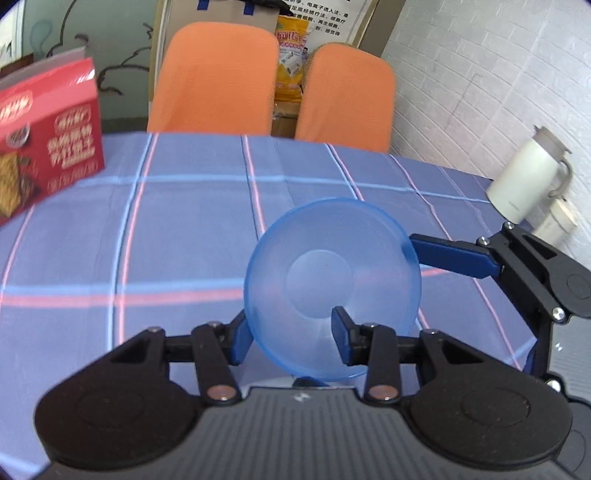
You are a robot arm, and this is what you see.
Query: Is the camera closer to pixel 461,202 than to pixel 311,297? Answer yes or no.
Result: No
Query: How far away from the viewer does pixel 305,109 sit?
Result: I'd say 81.1 cm.
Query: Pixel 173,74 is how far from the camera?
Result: Its depth is about 61.6 cm.
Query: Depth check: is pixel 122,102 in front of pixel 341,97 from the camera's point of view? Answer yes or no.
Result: No
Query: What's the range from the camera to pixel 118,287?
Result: Close to 20.9 cm.
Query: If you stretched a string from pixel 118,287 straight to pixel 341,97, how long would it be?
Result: ~87.5 cm
